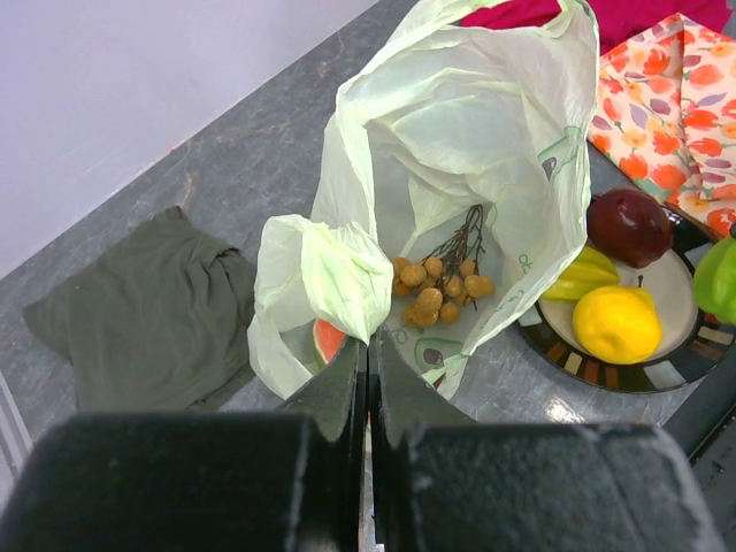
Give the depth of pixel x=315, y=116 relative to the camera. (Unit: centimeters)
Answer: approx. 66.6 centimeters
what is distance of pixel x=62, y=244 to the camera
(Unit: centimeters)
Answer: approx. 63.8 centimeters
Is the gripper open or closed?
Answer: It looks closed.
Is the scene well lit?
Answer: Yes, the scene is brightly lit, and most objects are easy to see.
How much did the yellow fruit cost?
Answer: I can't tell its price from the photo.
